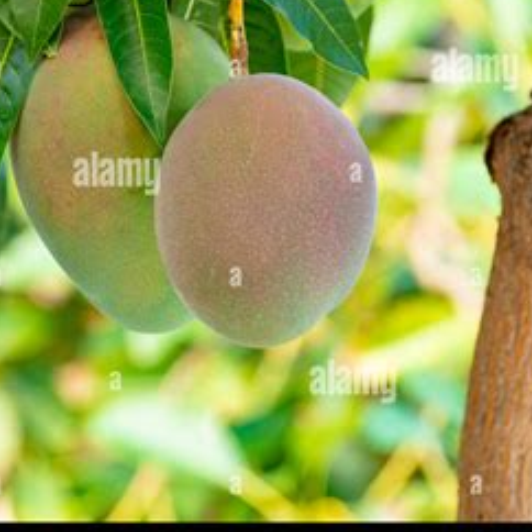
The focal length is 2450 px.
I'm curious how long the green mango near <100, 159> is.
112 millimetres.
